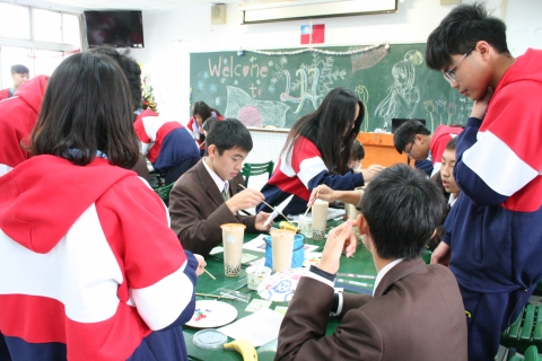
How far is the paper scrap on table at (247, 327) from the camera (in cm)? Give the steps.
Edges: (232, 338), (283, 315)
Real span ≈ 16.7 cm
Span in the image = √((283 - 232)² + (338 - 315)²) = 56 px
Focal length ≈ 430 px
Depth = focal length · real span / span in the image = 430 · 16.7 / 56 = 128.2 cm
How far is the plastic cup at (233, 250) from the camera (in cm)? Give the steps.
Edges: (233, 223), (233, 277)
Real span ≈ 21.0 cm
Span in the image = 277 - 223 = 54 px
Depth = focal length · real span / span in the image = 430 · 21.0 / 54 = 167.2 cm
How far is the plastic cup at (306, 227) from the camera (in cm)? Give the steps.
Edges: (306, 217), (306, 237)
Real span ≈ 10.9 cm
Span in the image = 237 - 217 = 20 px
Depth = focal length · real span / span in the image = 430 · 10.9 / 20 = 234.3 cm
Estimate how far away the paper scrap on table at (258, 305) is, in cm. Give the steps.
Edges: (244, 310), (271, 301)
Real span ≈ 9.6 cm
Span in the image = √((271 - 244)² + (310 - 301)²) = 28 px
Depth = focal length · real span / span in the image = 430 · 9.6 / 28 = 147.4 cm
